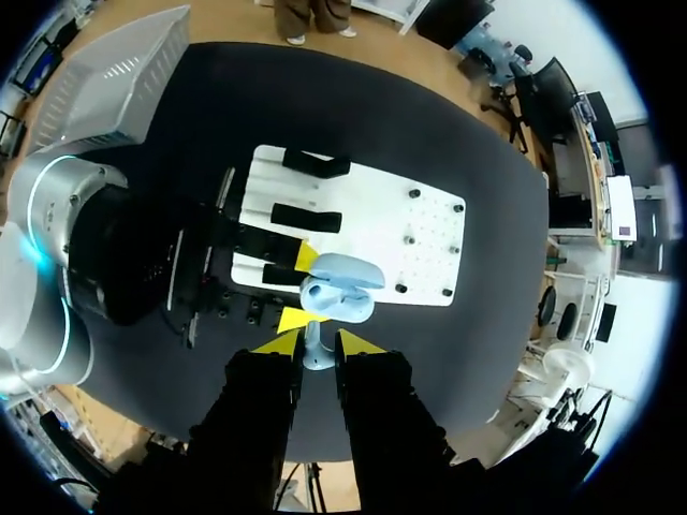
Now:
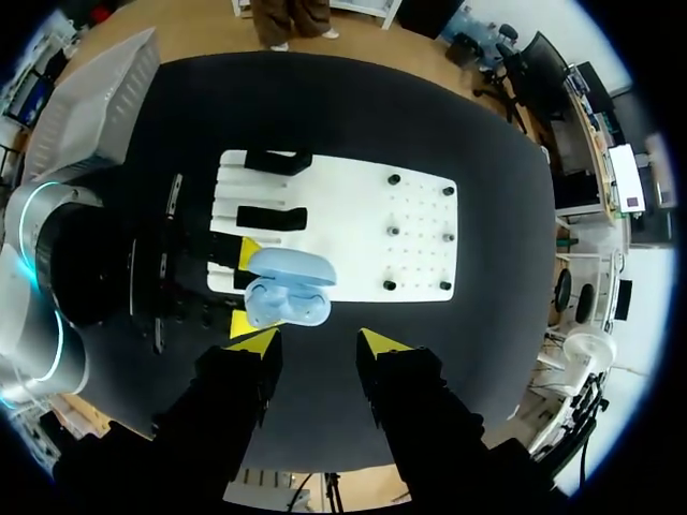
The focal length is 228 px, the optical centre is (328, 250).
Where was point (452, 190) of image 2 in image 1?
[461, 208]
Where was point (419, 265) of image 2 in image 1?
[427, 272]
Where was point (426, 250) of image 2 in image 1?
[434, 260]
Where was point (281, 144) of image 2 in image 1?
[311, 145]
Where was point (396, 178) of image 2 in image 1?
[417, 193]
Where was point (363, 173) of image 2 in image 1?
[388, 184]
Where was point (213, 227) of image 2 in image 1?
[242, 220]
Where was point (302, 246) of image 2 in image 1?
[328, 246]
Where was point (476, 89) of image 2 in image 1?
[483, 104]
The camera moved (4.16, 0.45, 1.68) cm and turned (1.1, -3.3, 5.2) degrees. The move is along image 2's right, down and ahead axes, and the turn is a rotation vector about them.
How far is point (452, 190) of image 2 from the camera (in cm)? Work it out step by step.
Match in image 1: (461, 208)
Lens distortion: too large to triangulate
Depth by eye ≈ 25.4 cm
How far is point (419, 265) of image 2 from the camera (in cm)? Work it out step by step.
Match in image 1: (427, 272)
Lens distortion: too large to triangulate
Depth by eye ≈ 25.6 cm
